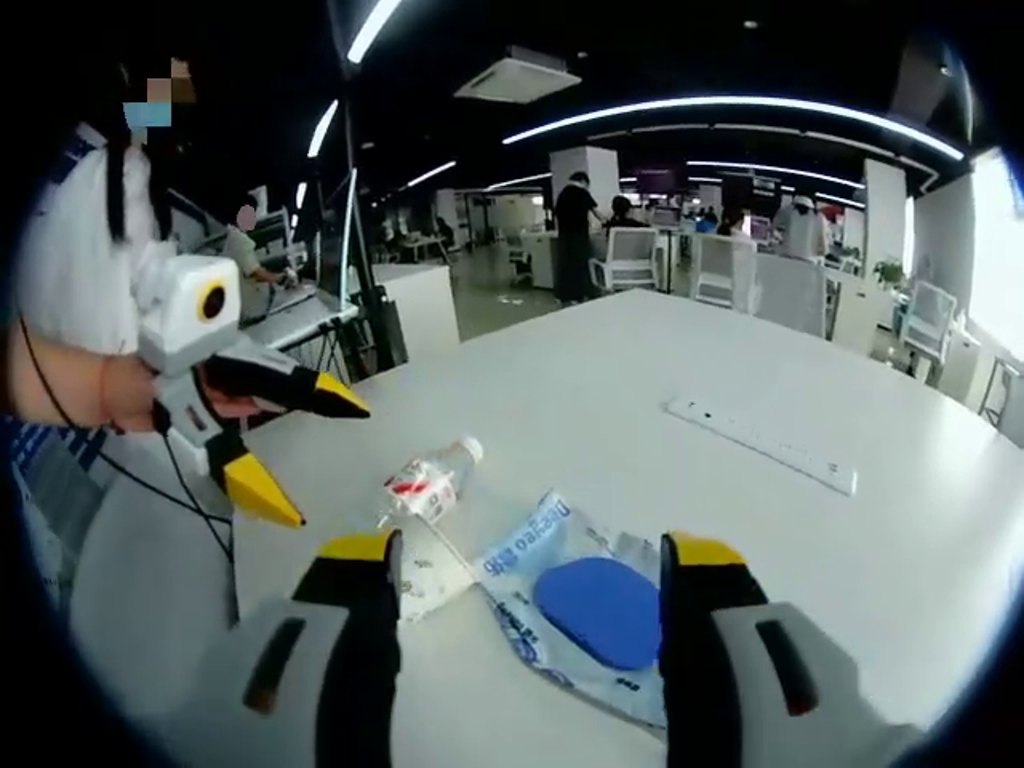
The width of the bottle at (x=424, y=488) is 6 cm.
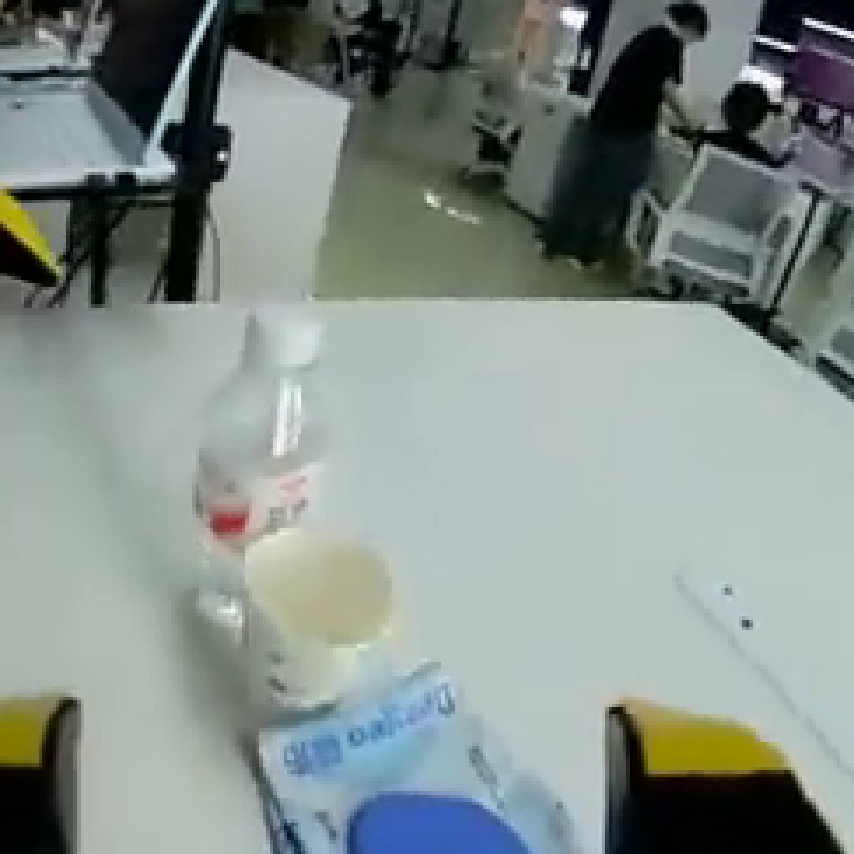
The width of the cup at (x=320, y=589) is 6 cm.
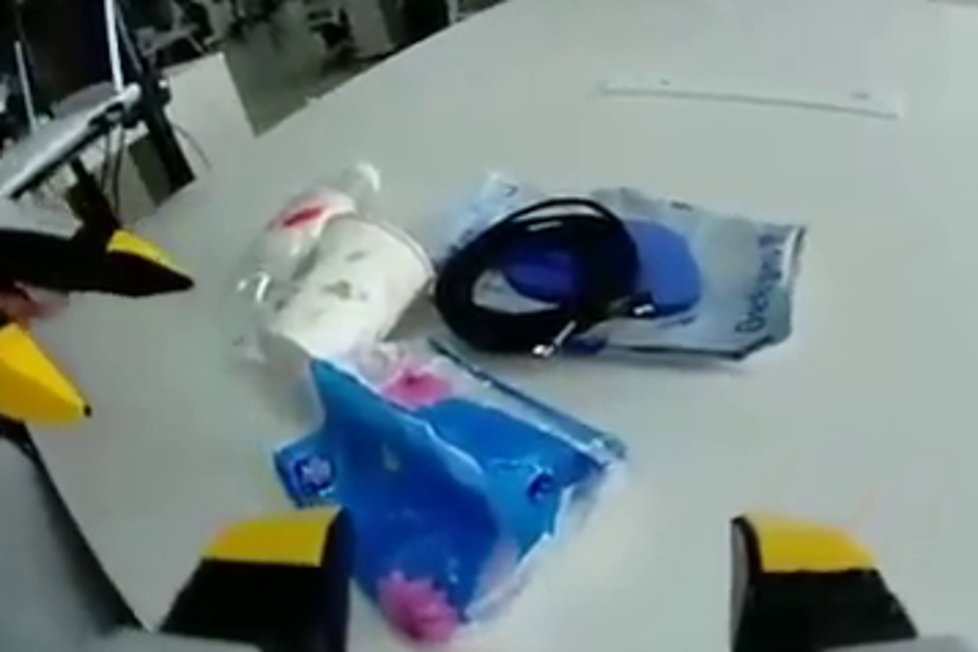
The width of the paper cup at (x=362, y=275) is 5 cm.
